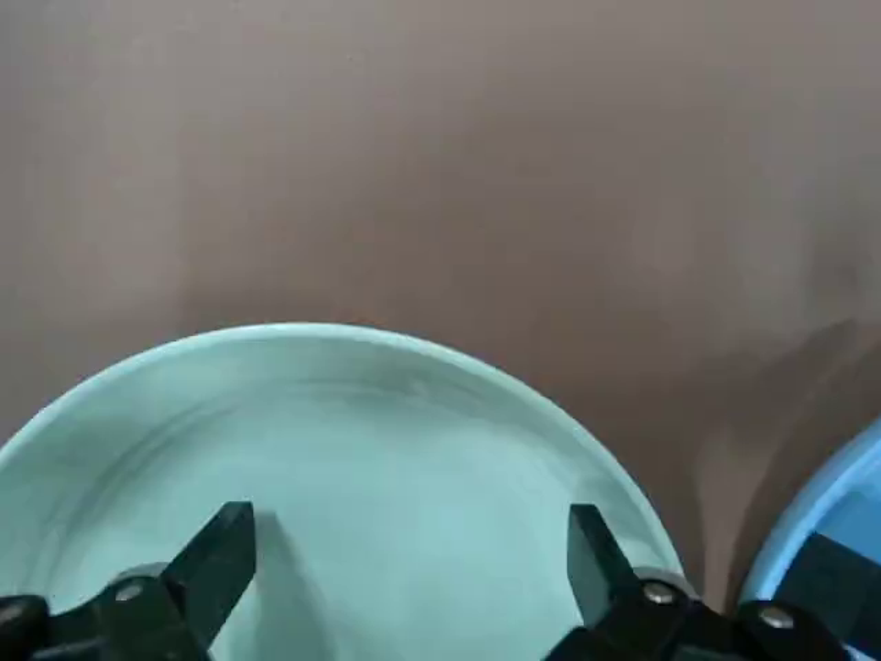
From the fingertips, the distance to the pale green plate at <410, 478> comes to 13 mm.
